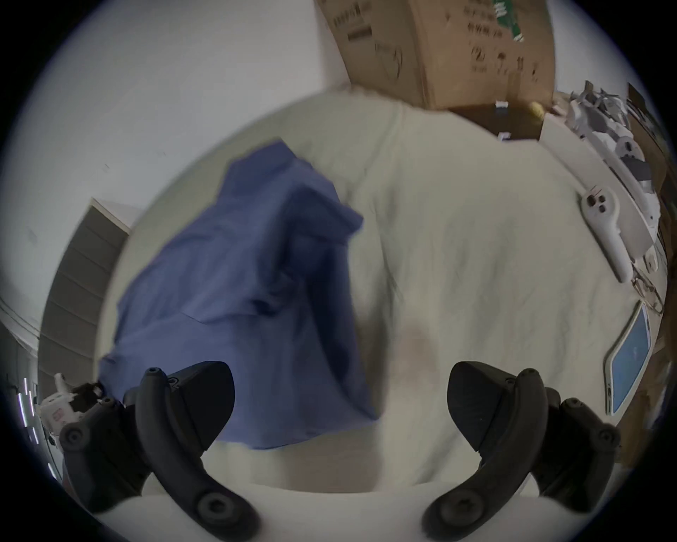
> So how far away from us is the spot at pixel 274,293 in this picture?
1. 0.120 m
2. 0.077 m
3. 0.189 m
3
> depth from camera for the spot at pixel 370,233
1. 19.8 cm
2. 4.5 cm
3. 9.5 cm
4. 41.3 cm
1
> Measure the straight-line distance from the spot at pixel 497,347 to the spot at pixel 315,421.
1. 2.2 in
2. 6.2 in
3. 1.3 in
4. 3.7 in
2
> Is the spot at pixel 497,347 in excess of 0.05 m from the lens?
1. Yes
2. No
1
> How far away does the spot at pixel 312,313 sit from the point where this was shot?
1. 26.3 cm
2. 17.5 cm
2
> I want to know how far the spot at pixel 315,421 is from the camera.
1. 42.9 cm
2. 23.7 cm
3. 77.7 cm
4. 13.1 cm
4
